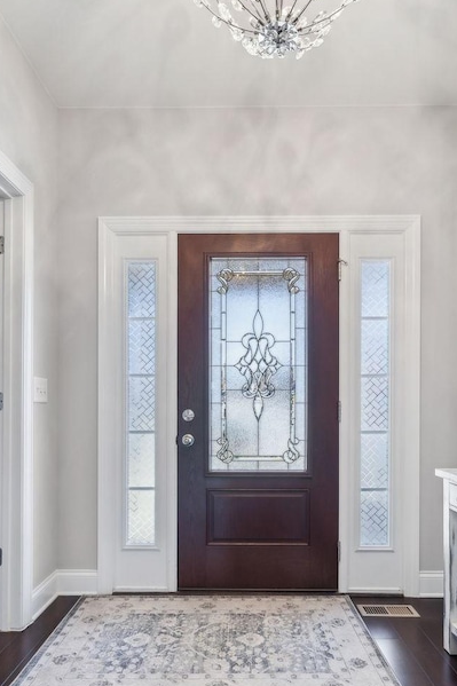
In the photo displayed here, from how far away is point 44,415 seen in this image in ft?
10.7

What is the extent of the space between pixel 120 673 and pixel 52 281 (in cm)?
211

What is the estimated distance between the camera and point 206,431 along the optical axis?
11.3 feet

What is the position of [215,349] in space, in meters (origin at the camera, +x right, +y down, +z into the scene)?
(-0.07, 0.05, 3.51)

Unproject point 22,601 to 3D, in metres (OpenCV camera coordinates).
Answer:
(-1.01, 1.26, 2.86)

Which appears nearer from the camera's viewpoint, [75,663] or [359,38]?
[75,663]

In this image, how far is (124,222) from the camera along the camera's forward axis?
358 centimetres

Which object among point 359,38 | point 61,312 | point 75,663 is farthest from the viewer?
point 61,312

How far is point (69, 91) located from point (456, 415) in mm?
2810

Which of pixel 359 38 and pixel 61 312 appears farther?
pixel 61 312

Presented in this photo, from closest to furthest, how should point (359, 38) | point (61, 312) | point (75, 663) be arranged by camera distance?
1. point (75, 663)
2. point (359, 38)
3. point (61, 312)

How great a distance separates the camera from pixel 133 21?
9.46 feet

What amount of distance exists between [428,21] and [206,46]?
1013 mm

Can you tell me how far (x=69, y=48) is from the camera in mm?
3107

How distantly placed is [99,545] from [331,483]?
1379 mm

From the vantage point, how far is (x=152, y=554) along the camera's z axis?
3.40 meters

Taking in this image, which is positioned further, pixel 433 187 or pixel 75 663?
pixel 433 187

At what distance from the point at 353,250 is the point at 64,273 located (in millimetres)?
1668

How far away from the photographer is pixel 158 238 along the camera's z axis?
3.59 metres

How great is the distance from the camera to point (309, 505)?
3404 millimetres

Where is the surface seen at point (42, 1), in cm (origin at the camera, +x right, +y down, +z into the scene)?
(-79, -145, 278)

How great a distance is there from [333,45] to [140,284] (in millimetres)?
1567

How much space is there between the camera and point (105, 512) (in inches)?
134
